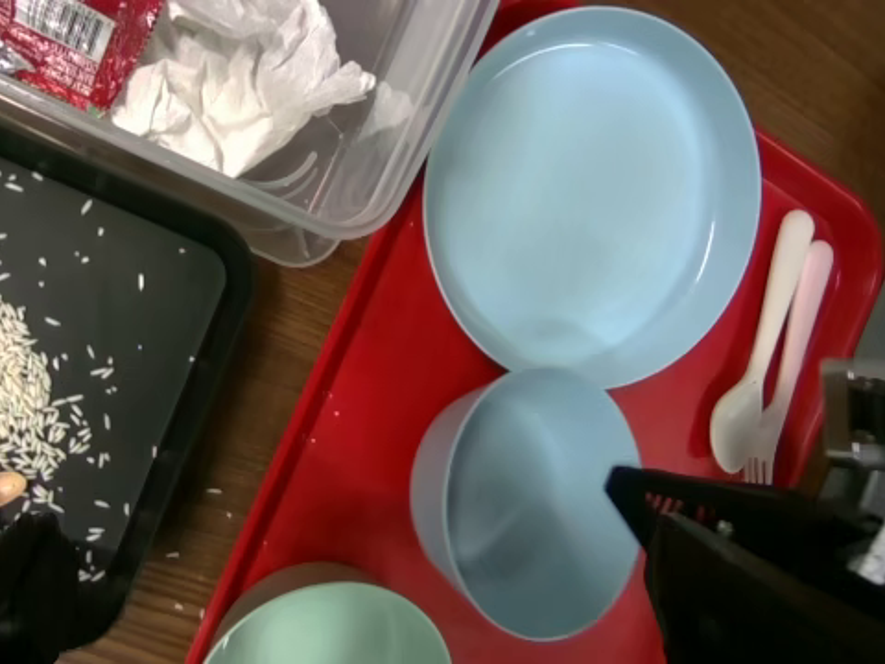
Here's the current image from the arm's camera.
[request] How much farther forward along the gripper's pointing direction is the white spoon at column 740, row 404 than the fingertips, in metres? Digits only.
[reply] 0.220
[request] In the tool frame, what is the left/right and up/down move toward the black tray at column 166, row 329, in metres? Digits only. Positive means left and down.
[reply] (+0.088, +0.046)
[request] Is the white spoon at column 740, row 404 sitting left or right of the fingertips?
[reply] right
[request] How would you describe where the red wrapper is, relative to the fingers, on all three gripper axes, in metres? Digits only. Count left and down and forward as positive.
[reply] (+0.105, -0.074, +0.178)
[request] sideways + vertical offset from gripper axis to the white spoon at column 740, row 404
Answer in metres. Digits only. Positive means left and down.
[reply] (-0.219, +0.116)
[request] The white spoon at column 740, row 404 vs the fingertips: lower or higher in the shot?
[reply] higher
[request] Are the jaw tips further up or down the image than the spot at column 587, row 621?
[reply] up
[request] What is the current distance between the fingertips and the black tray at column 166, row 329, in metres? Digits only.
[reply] 0.201
